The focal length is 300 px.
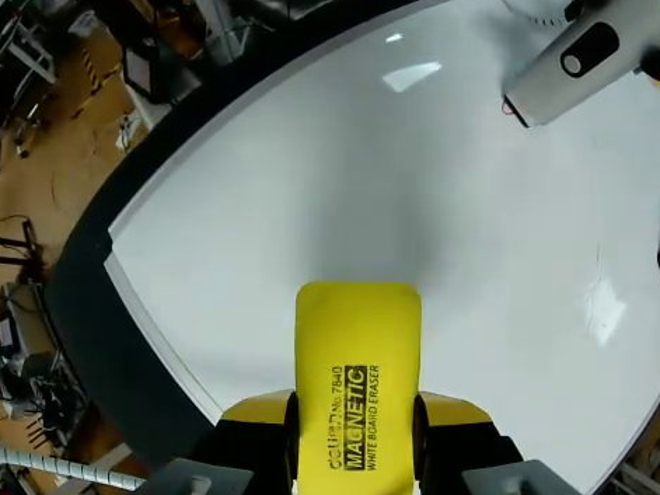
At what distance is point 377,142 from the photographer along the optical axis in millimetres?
213

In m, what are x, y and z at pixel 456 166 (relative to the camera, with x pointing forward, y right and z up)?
(0.207, 0.096, 0.064)

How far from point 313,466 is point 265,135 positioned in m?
0.219

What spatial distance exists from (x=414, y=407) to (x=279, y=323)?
0.128 m

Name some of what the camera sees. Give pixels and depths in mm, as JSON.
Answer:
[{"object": "eraser", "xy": [356, 373], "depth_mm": 94}]

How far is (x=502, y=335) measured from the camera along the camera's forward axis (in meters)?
0.190

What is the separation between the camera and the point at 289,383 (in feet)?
0.645

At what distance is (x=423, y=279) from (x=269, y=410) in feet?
0.479

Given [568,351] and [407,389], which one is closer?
[407,389]

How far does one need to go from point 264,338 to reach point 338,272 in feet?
0.234

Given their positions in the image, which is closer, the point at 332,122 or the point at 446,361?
the point at 446,361

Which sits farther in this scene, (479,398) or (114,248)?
(114,248)

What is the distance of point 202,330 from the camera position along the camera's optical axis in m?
0.205

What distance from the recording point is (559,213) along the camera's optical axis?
0.198m

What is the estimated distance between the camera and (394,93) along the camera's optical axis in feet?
0.715

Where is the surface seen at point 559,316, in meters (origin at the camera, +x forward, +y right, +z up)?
(0.187, 0.191, -0.055)

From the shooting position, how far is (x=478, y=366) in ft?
0.618

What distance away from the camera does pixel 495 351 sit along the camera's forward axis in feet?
0.620
